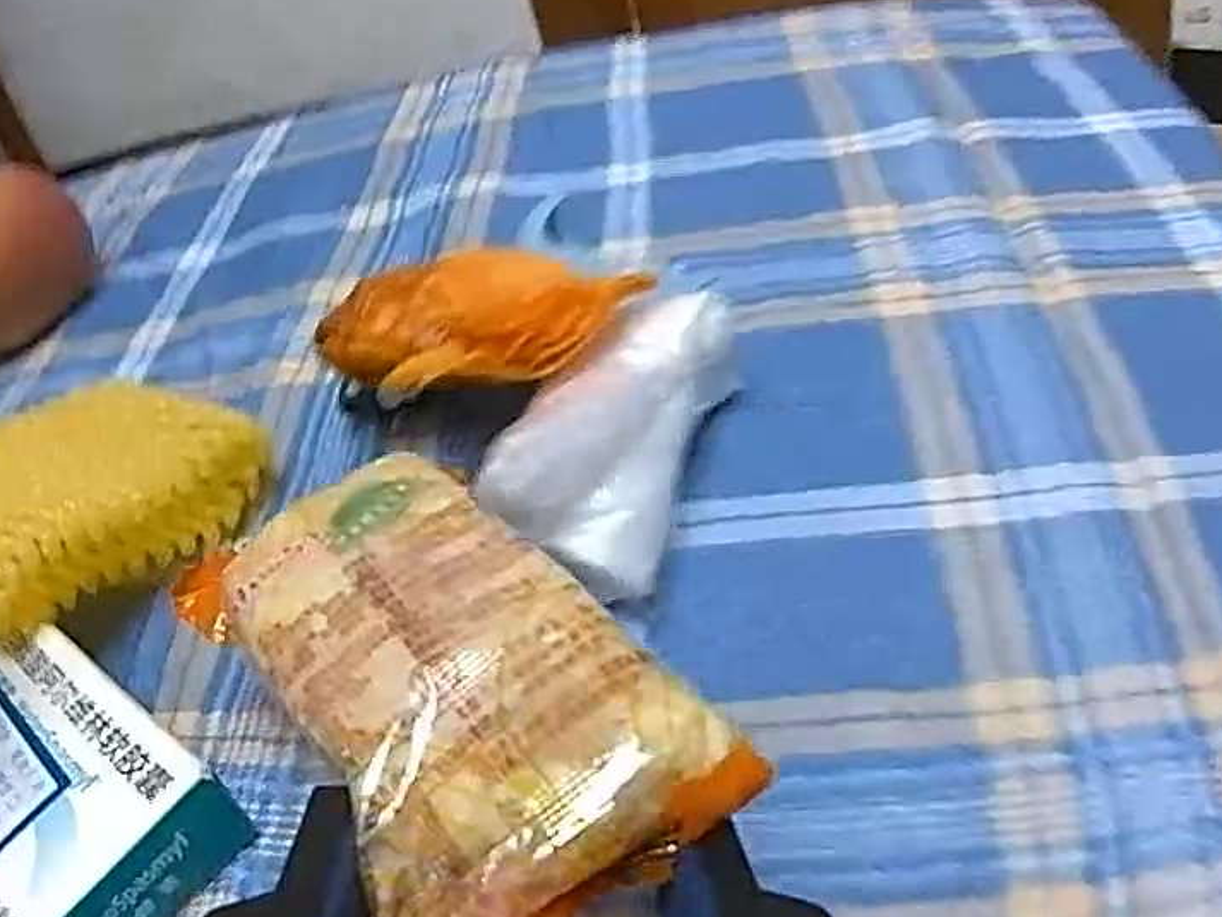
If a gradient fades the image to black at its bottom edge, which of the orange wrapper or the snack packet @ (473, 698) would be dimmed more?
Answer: The snack packet
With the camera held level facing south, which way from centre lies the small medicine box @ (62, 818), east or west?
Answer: East
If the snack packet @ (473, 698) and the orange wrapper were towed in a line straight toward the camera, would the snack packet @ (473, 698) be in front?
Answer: Yes
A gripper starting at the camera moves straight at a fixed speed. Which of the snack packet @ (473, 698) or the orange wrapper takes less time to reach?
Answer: The snack packet
